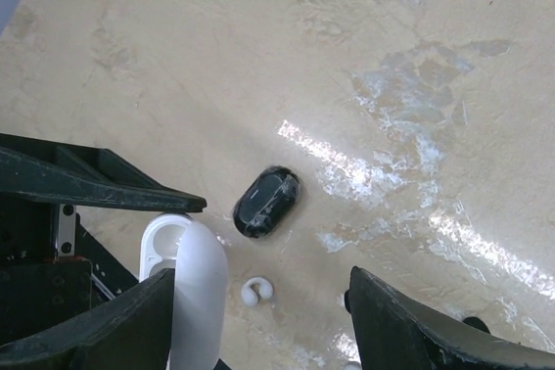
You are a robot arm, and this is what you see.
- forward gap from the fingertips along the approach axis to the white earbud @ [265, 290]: 3.4 inches.
